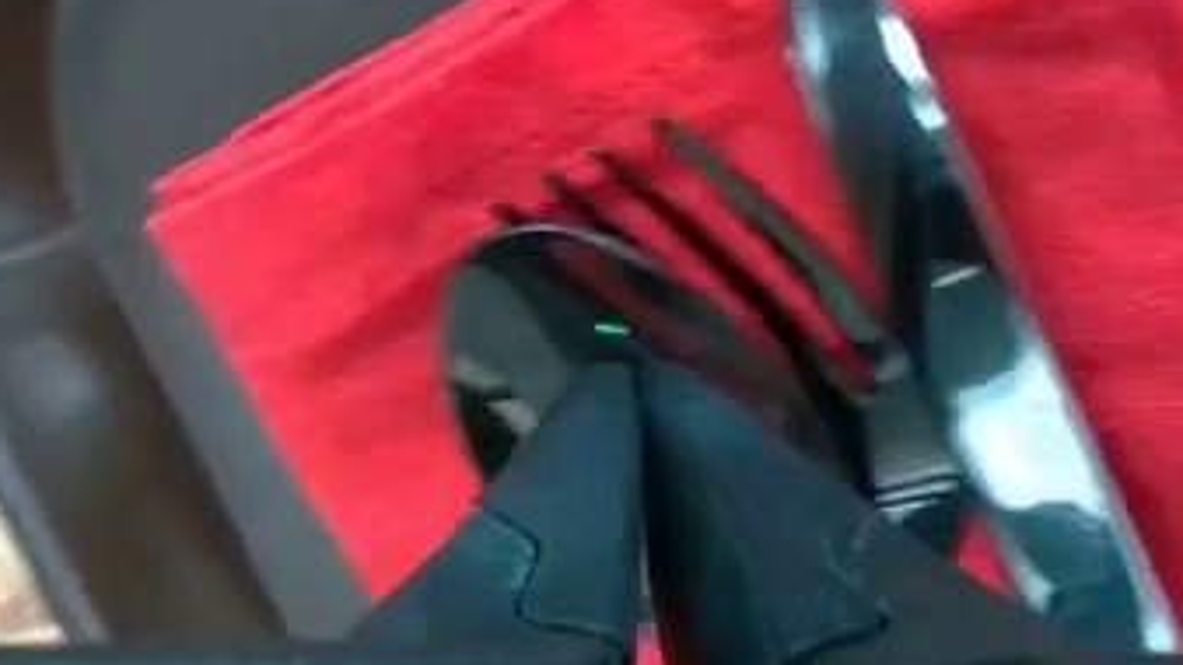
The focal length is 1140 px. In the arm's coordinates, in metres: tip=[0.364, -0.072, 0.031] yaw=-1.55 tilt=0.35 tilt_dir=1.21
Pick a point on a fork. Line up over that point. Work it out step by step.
Fork: at (911, 439)
Where the gripper would land: (684, 372)
Offset right in the picture: about 0.024 m
Offset up in the picture: about -0.006 m
Picture right, in the arm's axes = (cos(yaw), sin(yaw)) = (cos(-1.55), sin(-1.55)) = (0.021, -1.000)
Picture up, in the arm's axes = (-sin(yaw), cos(yaw)) = (1.000, 0.021)
Move = offset right * picture right + offset up * picture up = 0.024 * (0.021, -1.000) + (-0.006) * (1.000, 0.021) = (-0.005, -0.024) m
Goal = tip + move = (0.364, -0.072) + (-0.005, -0.024) = (0.359, -0.096) m
Length of the move = sqrt((-0.005)^2 + (-0.024)^2) = 0.025 m
Lined up to begin with (within 0.02 m)? 0.025 >= 0.02, so no
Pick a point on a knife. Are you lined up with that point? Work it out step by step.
Knife: at (929, 302)
Where the gripper would land: (684, 372)
Offset right in the picture: about 0.024 m
Offset up in the picture: about 0.009 m
Picture right, in the arm's axes = (cos(yaw), sin(yaw)) = (cos(-1.55), sin(-1.55)) = (0.021, -1.000)
Picture up, in the arm's axes = (-sin(yaw), cos(yaw)) = (1.000, 0.021)
Move = offset right * picture right + offset up * picture up = 0.024 * (0.021, -1.000) + 0.009 * (1.000, 0.021) = (0.010, -0.024) m
Goal = tip + move = (0.364, -0.072) + (0.010, -0.024) = (0.374, -0.096) m
Length of the move = sqrt(0.010^2 + (-0.024)^2) = 0.026 m
Lined up (within 0.02 m)? 0.026 >= 0.02, so no
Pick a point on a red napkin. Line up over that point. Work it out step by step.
Red napkin: at (1104, 183)
Where the gripper would land: (684, 372)
Offset right in the picture: about 0.039 m
Offset up in the picture: about 0.022 m
Picture right, in the arm's axes = (cos(yaw), sin(yaw)) = (cos(-1.55), sin(-1.55)) = (0.021, -1.000)
Picture up, in the arm's axes = (-sin(yaw), cos(yaw)) = (1.000, 0.021)
Move = offset right * picture right + offset up * picture up = 0.039 * (0.021, -1.000) + 0.022 * (1.000, 0.021) = (0.023, -0.039) m
Goal = tip + move = (0.364, -0.072) + (0.023, -0.039) = (0.387, -0.111) m
Length of the move = sqrt(0.023^2 + (-0.039)^2) = 0.045 m
Lined up to begin with (within 0.02 m)? 0.045 >= 0.02, so no
